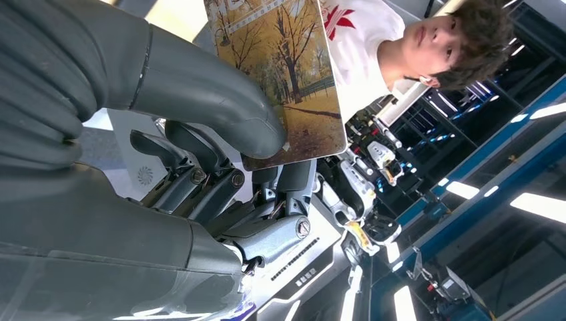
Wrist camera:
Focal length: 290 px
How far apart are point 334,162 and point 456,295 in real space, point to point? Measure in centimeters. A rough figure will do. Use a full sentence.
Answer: The Euclidean distance from point 334,162 to point 456,295 measures 114 cm.
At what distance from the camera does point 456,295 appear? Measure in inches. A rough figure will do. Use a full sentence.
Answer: Point 456,295 is at a depth of 70 in.
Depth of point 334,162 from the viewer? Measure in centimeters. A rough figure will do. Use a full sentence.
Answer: Point 334,162 is at a depth of 210 cm.
